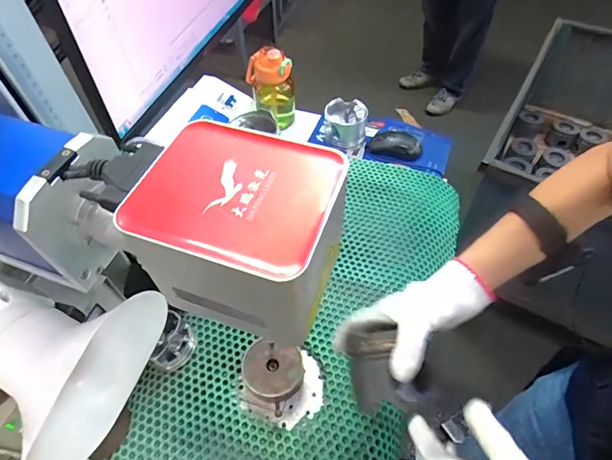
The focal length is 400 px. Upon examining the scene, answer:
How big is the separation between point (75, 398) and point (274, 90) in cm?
69.1

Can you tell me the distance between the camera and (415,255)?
0.693 m

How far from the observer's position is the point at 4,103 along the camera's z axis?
38.2 centimetres

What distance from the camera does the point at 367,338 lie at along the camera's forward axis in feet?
1.353

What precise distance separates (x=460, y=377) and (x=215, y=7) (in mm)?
1319

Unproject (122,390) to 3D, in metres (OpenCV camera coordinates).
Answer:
(-0.192, 0.168, 0.417)

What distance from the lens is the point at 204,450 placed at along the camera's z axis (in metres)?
0.512

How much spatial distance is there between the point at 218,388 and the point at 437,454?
322 millimetres

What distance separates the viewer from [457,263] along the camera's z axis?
0.414 meters

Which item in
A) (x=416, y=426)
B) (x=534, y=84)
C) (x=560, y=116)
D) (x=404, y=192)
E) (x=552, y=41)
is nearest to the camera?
(x=416, y=426)

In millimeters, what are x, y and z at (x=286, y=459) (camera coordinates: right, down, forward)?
(-25, 290, 505)

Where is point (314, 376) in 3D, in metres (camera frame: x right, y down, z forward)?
(0.012, 0.209, 0.570)

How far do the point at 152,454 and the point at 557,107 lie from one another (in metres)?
1.737

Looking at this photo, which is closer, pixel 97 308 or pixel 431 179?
pixel 97 308

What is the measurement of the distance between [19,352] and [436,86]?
101.48 inches

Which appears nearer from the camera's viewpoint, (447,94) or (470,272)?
(470,272)

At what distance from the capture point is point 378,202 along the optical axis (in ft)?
2.508

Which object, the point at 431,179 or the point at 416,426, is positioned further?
the point at 431,179

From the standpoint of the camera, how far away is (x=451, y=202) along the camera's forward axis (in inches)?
31.53

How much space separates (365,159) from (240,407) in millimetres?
539

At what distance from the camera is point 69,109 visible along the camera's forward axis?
1.455 ft

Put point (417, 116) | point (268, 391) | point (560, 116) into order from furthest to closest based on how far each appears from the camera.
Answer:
point (417, 116)
point (560, 116)
point (268, 391)

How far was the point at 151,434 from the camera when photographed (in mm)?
523
